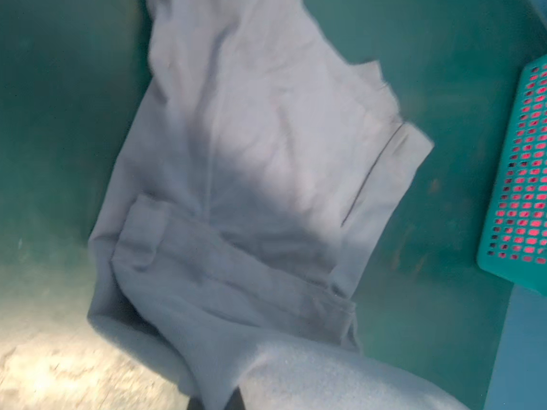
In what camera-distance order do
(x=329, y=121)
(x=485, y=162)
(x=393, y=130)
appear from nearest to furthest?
(x=329, y=121), (x=393, y=130), (x=485, y=162)

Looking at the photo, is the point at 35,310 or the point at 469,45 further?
the point at 469,45

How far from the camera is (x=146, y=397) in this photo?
228 millimetres

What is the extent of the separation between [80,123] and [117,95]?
0.029m

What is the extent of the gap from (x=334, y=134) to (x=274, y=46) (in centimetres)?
9.5

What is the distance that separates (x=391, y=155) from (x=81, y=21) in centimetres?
31.0

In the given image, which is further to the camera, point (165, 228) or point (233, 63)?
point (233, 63)

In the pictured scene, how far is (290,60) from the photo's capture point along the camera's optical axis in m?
0.270

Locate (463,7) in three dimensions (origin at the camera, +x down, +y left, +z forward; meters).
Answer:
(-0.217, -0.217, 0.422)

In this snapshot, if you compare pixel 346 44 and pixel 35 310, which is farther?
pixel 346 44

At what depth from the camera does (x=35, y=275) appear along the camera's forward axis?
17.3 centimetres

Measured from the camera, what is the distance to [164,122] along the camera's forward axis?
0.209 m

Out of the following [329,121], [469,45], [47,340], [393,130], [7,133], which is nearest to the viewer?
[7,133]

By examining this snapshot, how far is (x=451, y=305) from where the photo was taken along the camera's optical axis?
0.494 meters

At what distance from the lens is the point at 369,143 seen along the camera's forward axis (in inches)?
13.53

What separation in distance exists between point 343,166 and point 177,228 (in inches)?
7.03

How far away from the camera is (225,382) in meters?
0.089

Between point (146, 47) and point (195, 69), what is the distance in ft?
0.116

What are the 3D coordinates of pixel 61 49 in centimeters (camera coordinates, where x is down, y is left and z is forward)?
(-8.7, 12.5, 16.8)

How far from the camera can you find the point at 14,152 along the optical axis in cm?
15.9

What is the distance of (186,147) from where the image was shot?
0.725ft

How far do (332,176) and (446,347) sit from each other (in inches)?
12.96

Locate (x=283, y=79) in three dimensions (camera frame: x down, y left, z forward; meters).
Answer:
(-0.096, -0.006, 0.267)
